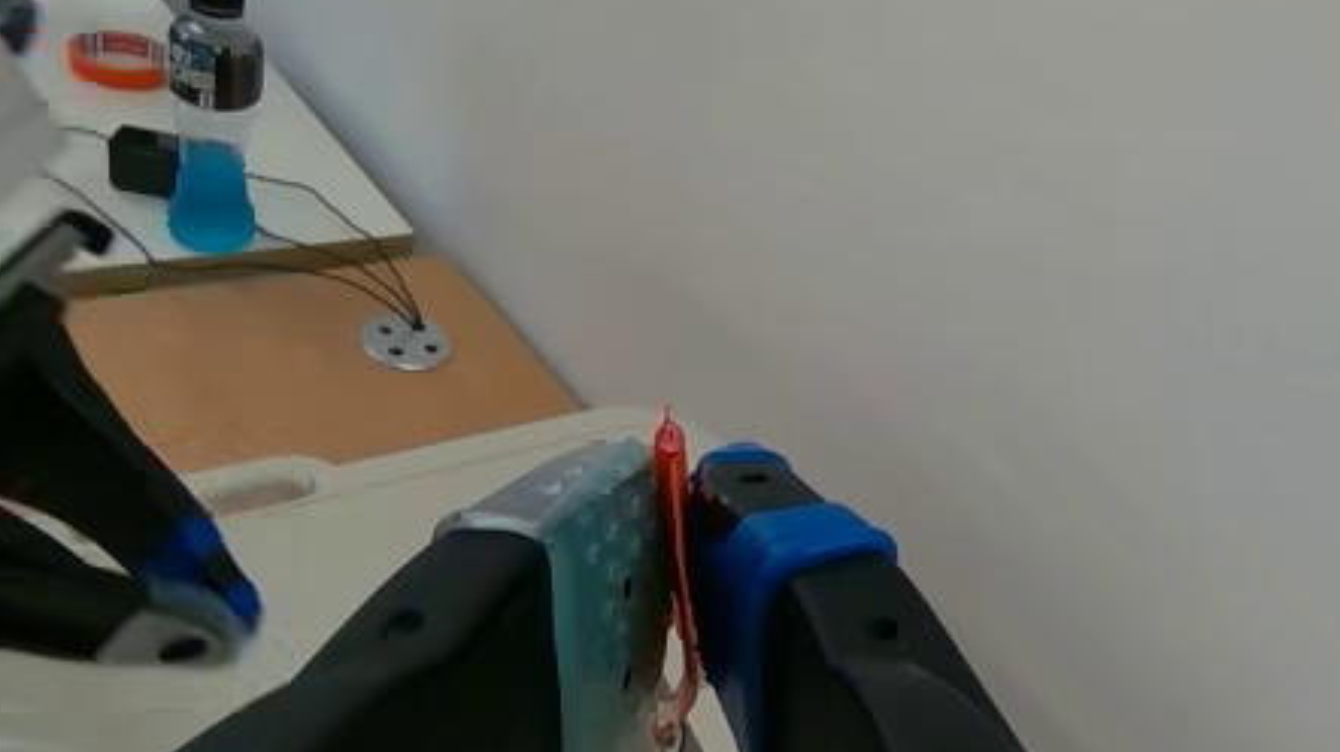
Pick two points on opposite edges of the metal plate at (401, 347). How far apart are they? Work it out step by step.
Actual size ≈ 7.3 cm
Opposite edges: (361, 336), (450, 352)
Apparent size = √((450 − 361)² + (352 − 336)²) = 90 px
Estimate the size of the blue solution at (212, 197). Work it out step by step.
Actual size ≈ 8.8 cm
Opposite edges: (212, 144), (212, 250)
Apparent size = 250 − 144 = 106 px
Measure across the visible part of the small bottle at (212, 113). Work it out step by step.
Actual size ≈ 5.8 cm
Opposite edges: (177, 113), (253, 113)
Apparent size = 253 − 177 = 76 px
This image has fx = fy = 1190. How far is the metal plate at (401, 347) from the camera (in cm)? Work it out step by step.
Depth = focal length × actual size / apparent size = 1190 × 7.3 / 90 = 96.5 cm
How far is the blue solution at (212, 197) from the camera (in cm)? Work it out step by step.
Depth = focal length × actual size / apparent size = 1190 × 8.8 / 106 = 98.8 cm
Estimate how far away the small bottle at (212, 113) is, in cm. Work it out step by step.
Depth = focal length × actual size / apparent size = 1190 × 5.8 / 76 = 90.8 cm
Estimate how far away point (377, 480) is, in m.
0.571
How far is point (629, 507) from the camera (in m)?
0.119
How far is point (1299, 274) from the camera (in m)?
0.548
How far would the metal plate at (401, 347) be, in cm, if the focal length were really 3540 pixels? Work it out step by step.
Depth = focal length × actual size / apparent size = 3540 × 7.3 / 90 = 287.1 cm
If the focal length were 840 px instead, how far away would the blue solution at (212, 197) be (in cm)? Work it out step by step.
Depth = focal length × actual size / apparent size = 840 × 8.8 / 106 = 69.7 cm
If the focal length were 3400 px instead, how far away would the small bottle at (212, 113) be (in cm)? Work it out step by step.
Depth = focal length × actual size / apparent size = 3400 × 5.8 / 76 = 259.5 cm
